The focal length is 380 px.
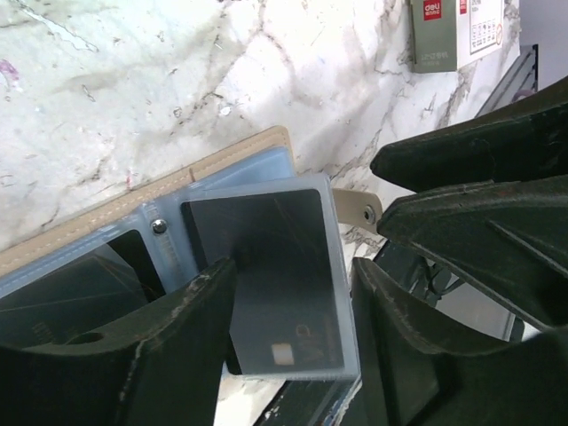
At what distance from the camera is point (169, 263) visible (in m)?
0.15

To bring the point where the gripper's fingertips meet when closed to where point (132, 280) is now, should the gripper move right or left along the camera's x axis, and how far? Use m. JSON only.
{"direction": "left", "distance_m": 0.057}

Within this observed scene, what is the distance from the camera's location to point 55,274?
121 mm

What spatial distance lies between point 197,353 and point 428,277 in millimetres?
306

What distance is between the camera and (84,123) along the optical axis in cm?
13.0

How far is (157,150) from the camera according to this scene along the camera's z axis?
149 millimetres

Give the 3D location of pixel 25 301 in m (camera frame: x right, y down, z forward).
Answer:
(-0.075, 0.026, 0.116)

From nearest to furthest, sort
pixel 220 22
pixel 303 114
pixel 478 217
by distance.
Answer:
pixel 478 217 < pixel 220 22 < pixel 303 114

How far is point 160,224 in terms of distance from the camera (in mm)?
147

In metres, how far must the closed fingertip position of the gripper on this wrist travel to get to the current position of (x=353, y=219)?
0.07

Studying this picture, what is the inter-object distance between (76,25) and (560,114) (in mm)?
170

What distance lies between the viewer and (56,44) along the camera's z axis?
121 millimetres

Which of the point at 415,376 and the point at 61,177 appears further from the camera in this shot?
the point at 61,177

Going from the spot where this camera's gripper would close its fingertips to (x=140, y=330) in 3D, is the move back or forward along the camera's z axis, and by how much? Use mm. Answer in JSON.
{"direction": "back", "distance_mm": 69}

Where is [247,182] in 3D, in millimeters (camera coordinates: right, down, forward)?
(-16, -14, 173)

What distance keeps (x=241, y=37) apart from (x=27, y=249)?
0.380 feet

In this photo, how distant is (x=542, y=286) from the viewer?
0.14m

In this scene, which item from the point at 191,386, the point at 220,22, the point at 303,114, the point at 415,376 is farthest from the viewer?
the point at 303,114

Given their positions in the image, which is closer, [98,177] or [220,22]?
[98,177]

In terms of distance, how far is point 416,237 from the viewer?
0.13 m

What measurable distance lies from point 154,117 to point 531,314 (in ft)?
0.52

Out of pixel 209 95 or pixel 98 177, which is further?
pixel 209 95

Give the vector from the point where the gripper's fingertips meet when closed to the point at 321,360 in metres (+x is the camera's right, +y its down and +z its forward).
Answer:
(0.011, 0.038, 0.003)

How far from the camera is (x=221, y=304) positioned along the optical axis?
0.12m

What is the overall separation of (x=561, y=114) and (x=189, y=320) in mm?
149

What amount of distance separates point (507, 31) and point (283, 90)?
40.7cm

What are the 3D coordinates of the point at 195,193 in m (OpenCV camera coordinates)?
(-0.034, -0.008, 0.153)
